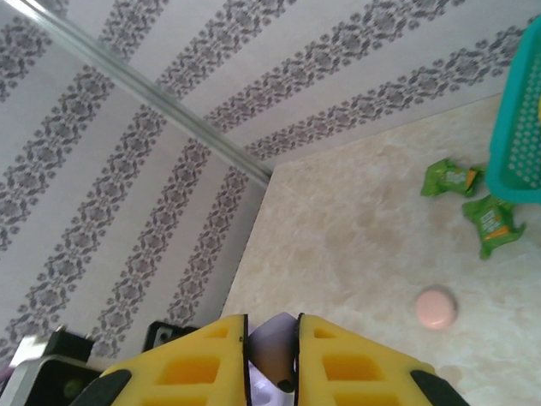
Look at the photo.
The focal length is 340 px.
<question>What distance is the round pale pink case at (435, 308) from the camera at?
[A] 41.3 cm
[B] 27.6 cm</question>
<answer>A</answer>
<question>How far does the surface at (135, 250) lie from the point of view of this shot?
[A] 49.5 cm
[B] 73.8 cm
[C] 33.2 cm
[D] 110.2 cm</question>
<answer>B</answer>
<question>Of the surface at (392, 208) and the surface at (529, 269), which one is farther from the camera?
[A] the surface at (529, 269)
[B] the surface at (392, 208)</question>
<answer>B</answer>
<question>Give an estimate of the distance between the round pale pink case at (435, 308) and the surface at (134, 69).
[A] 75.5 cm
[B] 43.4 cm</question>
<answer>A</answer>
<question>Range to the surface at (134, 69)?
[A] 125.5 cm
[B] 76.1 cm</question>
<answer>B</answer>
